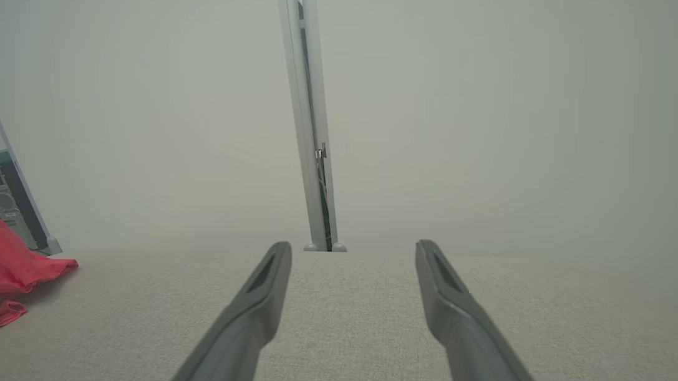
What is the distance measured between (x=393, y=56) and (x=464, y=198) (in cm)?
33.8

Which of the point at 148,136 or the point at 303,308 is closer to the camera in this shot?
the point at 303,308

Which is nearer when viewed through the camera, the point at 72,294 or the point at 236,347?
the point at 236,347

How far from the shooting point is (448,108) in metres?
0.647

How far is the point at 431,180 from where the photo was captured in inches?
27.43

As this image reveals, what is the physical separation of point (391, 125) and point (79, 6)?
2.616 feet

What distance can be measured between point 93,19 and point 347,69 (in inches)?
24.91

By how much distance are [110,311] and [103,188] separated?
730 mm

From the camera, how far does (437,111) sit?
2.145 ft

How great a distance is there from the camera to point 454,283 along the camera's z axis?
0.083 metres

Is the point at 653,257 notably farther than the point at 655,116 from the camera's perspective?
Yes

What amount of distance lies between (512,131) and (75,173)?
1195 mm

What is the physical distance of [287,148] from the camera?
0.755m

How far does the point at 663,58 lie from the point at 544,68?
0.197m

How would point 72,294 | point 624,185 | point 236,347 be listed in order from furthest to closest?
point 624,185, point 72,294, point 236,347

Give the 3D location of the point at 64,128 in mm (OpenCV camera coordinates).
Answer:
(-784, -176, 907)

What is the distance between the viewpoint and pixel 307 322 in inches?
12.52

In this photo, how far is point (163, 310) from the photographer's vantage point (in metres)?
0.360

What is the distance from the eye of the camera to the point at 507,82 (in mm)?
606

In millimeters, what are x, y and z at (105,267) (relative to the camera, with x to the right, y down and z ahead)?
(-384, 127, 504)

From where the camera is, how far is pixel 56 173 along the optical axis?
96.9cm

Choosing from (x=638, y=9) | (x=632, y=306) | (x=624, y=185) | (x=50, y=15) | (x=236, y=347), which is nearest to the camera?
(x=236, y=347)

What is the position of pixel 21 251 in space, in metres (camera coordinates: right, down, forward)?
(-0.421, 0.080, 0.401)
